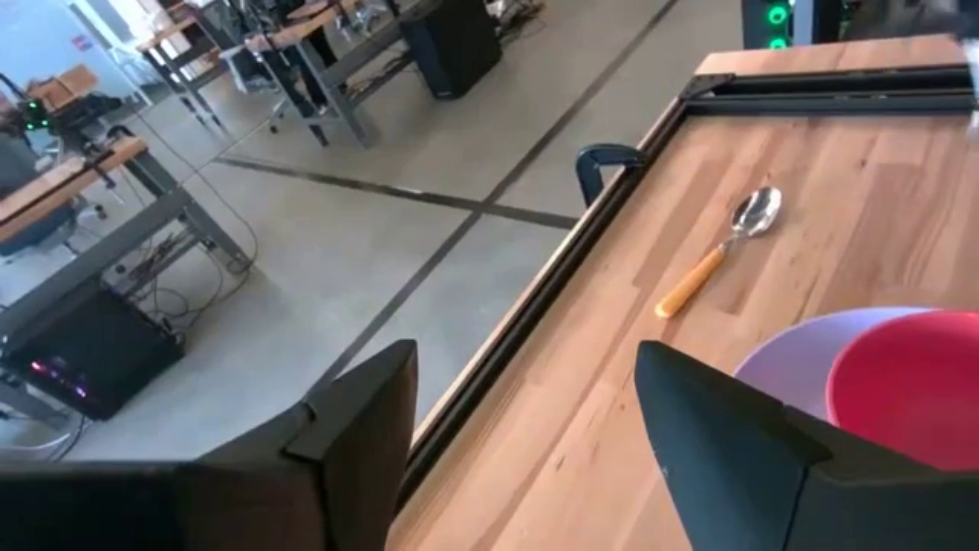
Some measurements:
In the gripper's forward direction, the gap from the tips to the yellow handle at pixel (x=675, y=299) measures 36.0 cm.
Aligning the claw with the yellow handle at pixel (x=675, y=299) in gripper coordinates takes 16.9 cm to the right and 13.0 cm down.
